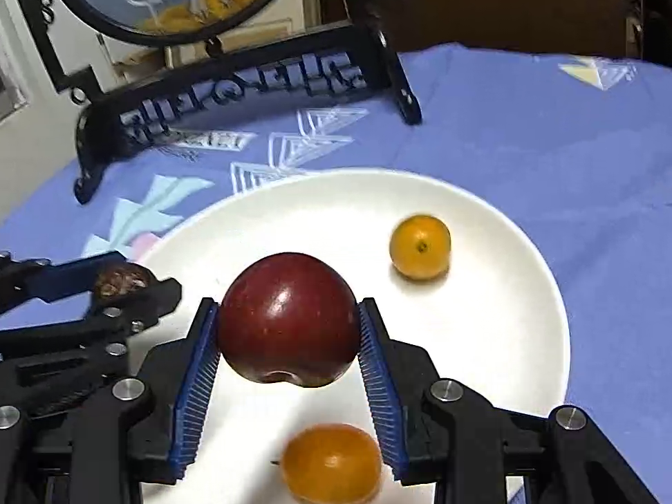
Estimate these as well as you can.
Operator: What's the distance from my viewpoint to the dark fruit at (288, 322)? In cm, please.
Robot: about 9.9cm
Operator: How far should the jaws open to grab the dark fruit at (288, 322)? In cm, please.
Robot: about 3.6cm
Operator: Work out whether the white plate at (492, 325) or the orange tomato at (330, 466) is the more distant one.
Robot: the white plate
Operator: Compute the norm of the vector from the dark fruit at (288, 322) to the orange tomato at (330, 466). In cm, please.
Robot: about 7.7cm
